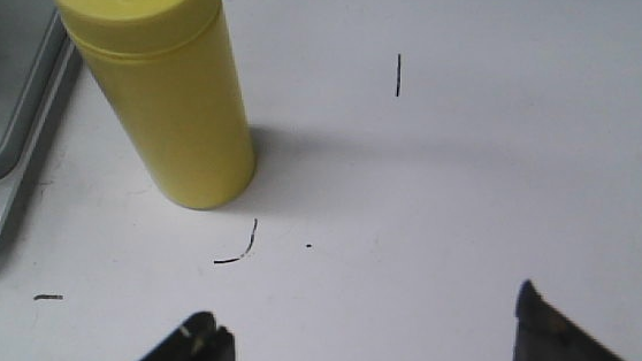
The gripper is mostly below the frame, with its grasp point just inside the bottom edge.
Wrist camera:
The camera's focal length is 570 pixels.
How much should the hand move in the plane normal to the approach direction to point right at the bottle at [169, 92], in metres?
left 0.087, up 0.025
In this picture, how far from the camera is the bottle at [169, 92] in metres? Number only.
0.246
